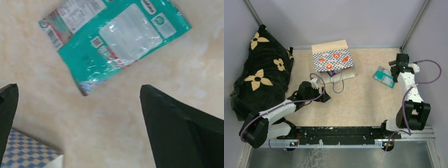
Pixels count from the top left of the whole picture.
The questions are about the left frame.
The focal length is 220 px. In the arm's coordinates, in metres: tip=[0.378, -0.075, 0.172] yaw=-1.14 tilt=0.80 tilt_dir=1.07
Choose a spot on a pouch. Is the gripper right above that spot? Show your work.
Pouch: pixel (115, 19)
Going straight down, the gripper lands at: (140, 51)
Error right in the image ≈ -0.033 m
Error up in the image ≈ 0.037 m
Image right, in the arm's axes = (cos(yaw), sin(yaw)) = (cos(-1.14), sin(-1.14)) = (0.418, -0.909)
Image up, in the arm's axes = (-sin(yaw), cos(yaw)) = (0.909, 0.418)
Move = error right × image right + error up × image up = -0.033 × (0.418, -0.909) + 0.037 × (0.909, 0.418) = (0.020, 0.045) m
Goal = tip + move = (0.378, -0.075) + (0.020, 0.045) = (0.398, -0.030) m
Distance to move = √(0.020² + 0.045²) = 0.049 m
Lined up (within 0.02 m)? 0.049 ≥ 0.02, so no
